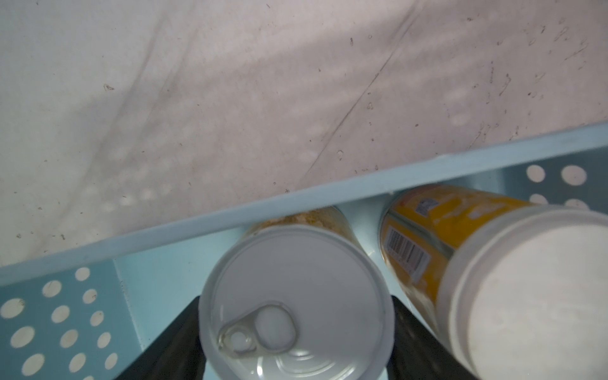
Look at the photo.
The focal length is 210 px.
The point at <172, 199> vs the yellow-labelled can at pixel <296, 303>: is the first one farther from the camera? yep
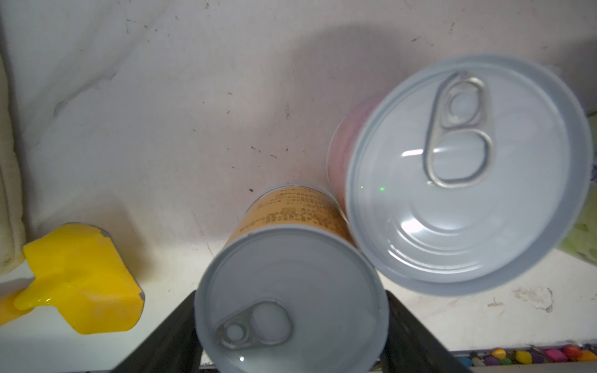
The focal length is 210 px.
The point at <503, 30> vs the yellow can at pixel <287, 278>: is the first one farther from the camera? yep
